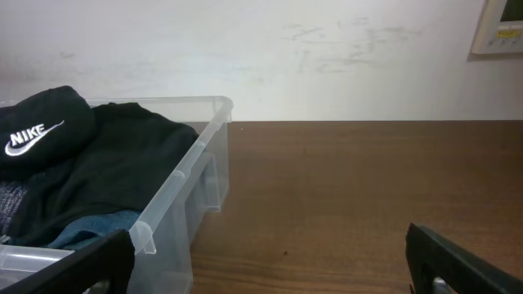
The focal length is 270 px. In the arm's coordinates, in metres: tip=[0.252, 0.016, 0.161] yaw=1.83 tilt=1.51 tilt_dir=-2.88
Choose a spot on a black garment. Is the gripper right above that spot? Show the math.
Black garment: pixel (49, 151)
Spot straight below the gripper: below the picture
Gap right in the picture ≈ -0.197 m
Gap up in the picture ≈ 0.143 m
Picture right, in the arm's axes = (cos(yaw), sin(yaw)) = (cos(1.83), sin(1.83)) = (-0.256, 0.967)
Picture up, in the arm's axes = (-sin(yaw), cos(yaw)) = (-0.967, -0.256)
Move = gap right × picture right + gap up × picture up = -0.197 × (-0.256, 0.967) + 0.143 × (-0.967, -0.256) = (-0.088, -0.227) m
New position = tip + move = (0.252, 0.016) + (-0.088, -0.227) = (0.164, -0.211) m
Length of the move = √((-0.088)² + (-0.227)²) = 0.243 m
Lined up (within 0.02 m)? 0.243 ≥ 0.02, so no
